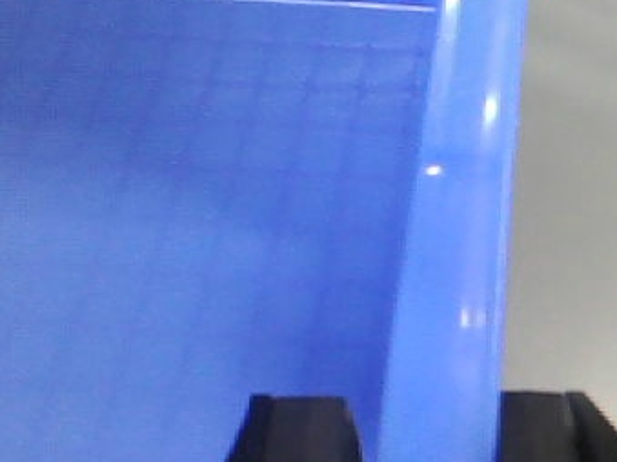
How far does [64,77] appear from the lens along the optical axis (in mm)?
364

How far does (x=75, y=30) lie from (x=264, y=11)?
3.02 inches

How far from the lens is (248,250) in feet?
1.047

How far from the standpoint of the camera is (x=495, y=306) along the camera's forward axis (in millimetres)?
136

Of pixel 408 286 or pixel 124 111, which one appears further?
pixel 124 111

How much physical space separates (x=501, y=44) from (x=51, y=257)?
0.663ft

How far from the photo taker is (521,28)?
17.9cm

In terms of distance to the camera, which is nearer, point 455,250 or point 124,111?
point 455,250

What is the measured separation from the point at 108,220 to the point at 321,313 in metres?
0.084

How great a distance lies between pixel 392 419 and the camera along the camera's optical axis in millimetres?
114

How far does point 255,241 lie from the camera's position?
32.1 centimetres

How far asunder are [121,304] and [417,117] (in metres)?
0.131

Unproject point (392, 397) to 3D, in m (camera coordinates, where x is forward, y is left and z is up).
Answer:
(0.119, -0.011, -0.022)

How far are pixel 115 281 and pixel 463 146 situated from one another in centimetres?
18.7

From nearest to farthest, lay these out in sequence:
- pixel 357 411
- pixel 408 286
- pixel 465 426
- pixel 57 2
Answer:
pixel 465 426
pixel 408 286
pixel 357 411
pixel 57 2

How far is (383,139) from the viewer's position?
1.117 ft

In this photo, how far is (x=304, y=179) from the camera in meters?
0.331

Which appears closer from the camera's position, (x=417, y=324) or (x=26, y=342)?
(x=417, y=324)

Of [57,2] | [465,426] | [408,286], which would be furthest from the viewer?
[57,2]

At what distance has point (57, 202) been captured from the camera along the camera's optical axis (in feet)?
1.101

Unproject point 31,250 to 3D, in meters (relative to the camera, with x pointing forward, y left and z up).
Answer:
(0.327, 0.095, -0.006)

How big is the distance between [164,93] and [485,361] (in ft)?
0.835

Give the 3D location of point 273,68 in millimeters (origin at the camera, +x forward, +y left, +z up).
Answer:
(349, 13, 63)
